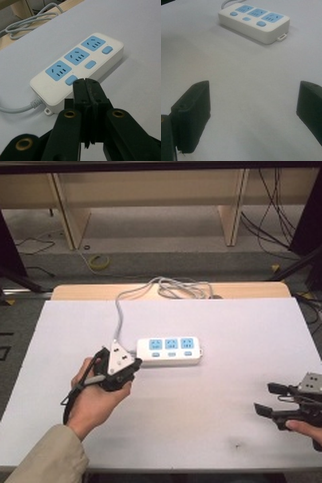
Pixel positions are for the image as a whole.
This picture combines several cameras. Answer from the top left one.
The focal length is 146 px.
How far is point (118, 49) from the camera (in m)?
0.250
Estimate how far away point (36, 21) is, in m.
0.447
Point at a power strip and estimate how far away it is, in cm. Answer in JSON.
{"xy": [78, 69], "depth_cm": 23.6}
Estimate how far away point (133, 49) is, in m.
0.285
